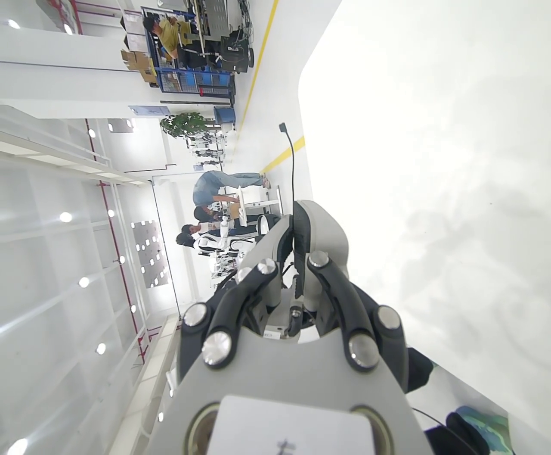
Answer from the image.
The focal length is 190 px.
**Question:** Please verify whether the lens is less than 2 m from the spot at column 151, row 405. Yes or no?
**Answer:** no

**Question:** whats closer to the camera the spot at column 181, row 175 or the spot at column 247, row 274
Answer in a sentence.
**Answer:** The spot at column 181, row 175 and the spot at column 247, row 274 differ in depth, and the closer of them is the spot at column 247, row 274.

**Question:** At what distance from the camera does the spot at column 182, row 244 appear? Answer in a sentence.
**Answer:** From the viewpoint of this photo, the spot at column 182, row 244 is 2.72 m away.

